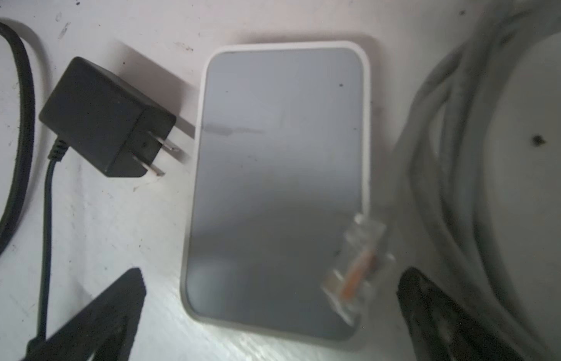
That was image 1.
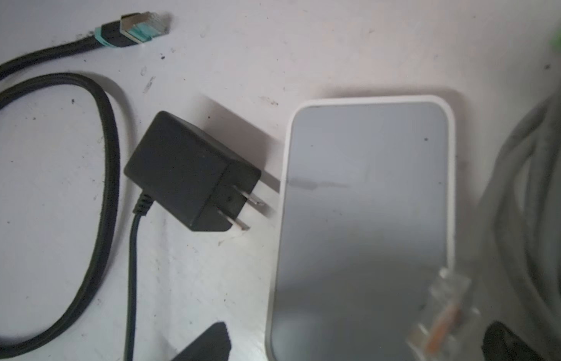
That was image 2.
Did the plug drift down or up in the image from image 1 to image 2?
Down.
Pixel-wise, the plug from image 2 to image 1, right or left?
Left.
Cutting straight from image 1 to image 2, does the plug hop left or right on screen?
Right.
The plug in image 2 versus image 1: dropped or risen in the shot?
Dropped.
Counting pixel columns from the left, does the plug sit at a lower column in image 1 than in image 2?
Yes.
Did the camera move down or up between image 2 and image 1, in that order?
Down.
